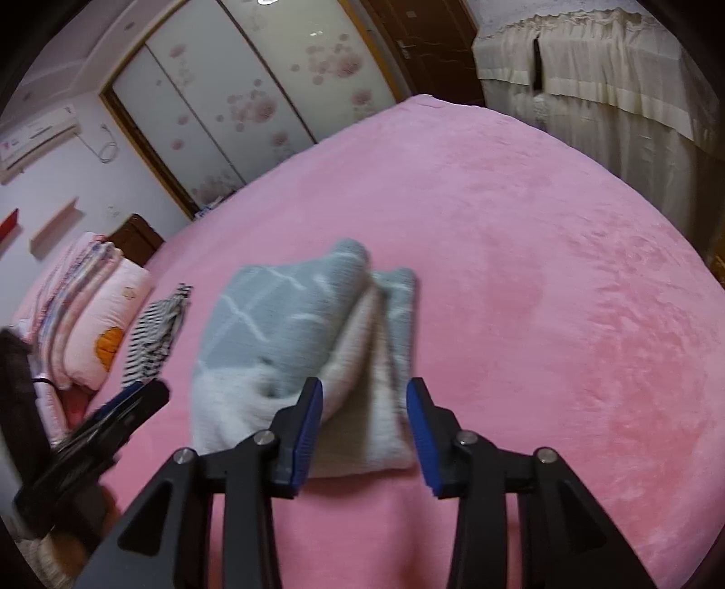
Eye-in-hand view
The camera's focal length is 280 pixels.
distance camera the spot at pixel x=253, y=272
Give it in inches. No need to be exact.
Close to 13 inches.

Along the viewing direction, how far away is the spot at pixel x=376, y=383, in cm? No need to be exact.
The camera is 19 centimeters from the spot at pixel x=376, y=383.

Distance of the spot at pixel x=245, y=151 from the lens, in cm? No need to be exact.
Approximately 181 centimeters.

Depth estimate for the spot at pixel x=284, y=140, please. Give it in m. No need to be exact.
Roughly 1.78 meters from the viewpoint.

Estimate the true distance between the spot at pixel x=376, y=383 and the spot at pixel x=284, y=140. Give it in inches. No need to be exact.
About 86 inches.

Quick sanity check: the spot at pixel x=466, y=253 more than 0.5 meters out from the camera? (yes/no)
No.

